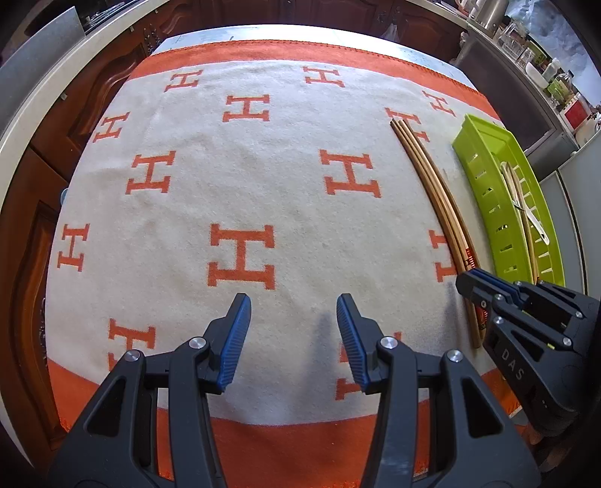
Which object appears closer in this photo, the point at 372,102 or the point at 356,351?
the point at 356,351

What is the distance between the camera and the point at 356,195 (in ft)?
0.58

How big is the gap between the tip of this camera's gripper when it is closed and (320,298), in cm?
2.6

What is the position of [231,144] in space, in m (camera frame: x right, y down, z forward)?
(-0.054, -0.079, 0.184)

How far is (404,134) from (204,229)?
208 millimetres

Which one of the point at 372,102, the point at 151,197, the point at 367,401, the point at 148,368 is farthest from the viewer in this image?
the point at 372,102

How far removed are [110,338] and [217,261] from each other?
0.367 feet

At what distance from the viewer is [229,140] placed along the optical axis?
185mm

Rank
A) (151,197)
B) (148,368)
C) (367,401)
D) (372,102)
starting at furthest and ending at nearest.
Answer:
(372,102) → (151,197) → (367,401) → (148,368)

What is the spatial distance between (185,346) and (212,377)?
1.6 cm

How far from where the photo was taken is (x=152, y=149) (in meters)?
0.18

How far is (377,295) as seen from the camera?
152 millimetres

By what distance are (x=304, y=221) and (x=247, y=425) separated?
0.15 metres

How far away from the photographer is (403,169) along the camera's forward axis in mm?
191

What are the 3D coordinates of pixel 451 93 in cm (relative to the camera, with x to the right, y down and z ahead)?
(26.2, -23.9, 26.4)

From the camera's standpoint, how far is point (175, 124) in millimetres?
189

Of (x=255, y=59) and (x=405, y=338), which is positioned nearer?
(x=405, y=338)

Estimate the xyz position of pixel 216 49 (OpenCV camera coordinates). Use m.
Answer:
(-0.117, -0.279, 0.247)

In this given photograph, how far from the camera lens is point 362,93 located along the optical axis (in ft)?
0.74

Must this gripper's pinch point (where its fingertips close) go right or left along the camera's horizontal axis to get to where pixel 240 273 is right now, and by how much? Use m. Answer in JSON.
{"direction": "left", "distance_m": 0.036}

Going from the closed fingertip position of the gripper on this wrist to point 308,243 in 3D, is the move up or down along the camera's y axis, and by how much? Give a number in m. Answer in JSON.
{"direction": "up", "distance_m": 0.029}

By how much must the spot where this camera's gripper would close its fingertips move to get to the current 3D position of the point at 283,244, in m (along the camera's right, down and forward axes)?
(-0.007, -0.029, 0.028)

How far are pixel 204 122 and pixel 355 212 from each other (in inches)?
6.41

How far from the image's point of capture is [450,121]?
0.759 ft

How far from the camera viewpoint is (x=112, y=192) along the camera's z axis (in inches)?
6.34

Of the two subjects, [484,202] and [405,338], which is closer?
[405,338]

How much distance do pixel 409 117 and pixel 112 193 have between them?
1.058ft
